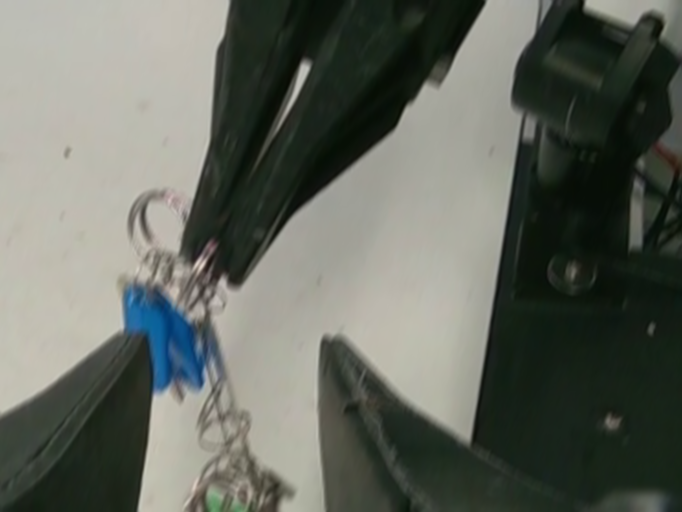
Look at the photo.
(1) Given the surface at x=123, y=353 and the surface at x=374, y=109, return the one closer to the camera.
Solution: I'd say the surface at x=123, y=353.
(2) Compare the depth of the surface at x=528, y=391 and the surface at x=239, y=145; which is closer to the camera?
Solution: It looks like the surface at x=239, y=145 is nearer.
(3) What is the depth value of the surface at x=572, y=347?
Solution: Roughly 20.1 in from the viewpoint.
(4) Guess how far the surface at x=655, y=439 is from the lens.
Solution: Roughly 18.5 in.
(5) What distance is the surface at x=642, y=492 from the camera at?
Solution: 17.8 in.
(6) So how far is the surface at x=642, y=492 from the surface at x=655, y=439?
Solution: My estimate is 1.3 in.
